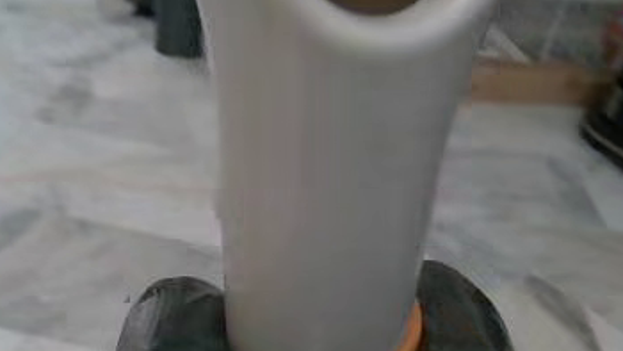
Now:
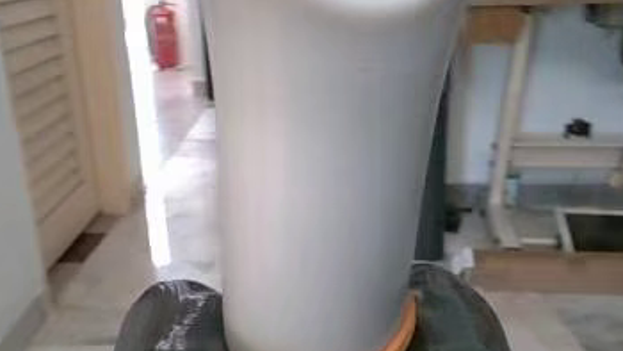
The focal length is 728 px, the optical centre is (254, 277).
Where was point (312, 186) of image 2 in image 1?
moved
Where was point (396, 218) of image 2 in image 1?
moved
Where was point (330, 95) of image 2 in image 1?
moved
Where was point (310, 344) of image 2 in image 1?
moved
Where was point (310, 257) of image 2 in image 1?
moved
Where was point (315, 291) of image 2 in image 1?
moved
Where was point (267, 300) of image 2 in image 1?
moved
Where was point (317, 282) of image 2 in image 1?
moved
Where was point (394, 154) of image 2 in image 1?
moved
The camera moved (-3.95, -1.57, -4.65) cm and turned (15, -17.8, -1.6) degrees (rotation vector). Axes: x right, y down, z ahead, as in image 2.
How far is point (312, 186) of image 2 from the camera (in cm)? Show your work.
Same point in image 1: it moved, so can't triangulate
Estimated depth ≈ 6.6 cm
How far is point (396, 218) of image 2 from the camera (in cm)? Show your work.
Same point in image 1: it moved, so can't triangulate
Estimated depth ≈ 7.0 cm
